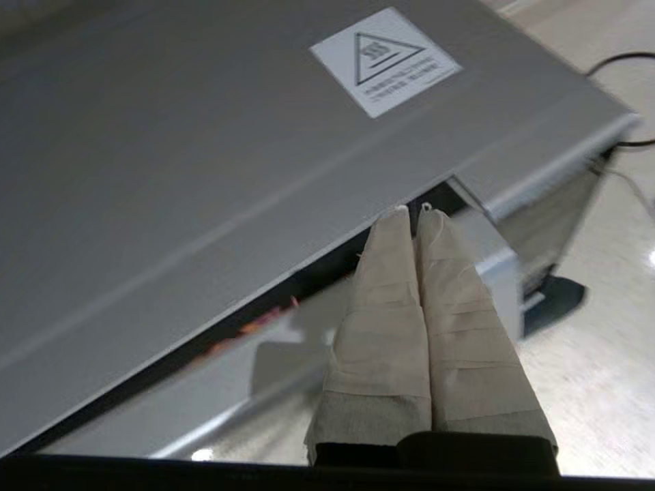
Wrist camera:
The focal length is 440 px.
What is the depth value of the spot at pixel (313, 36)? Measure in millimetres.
~269 millimetres
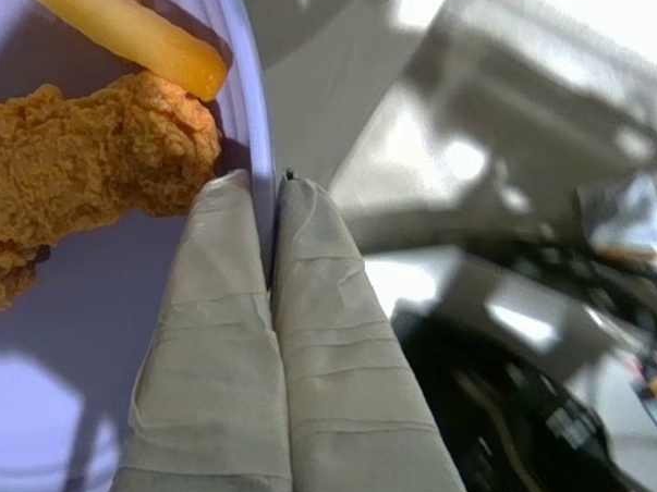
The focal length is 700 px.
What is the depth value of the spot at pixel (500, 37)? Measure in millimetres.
~261 millimetres
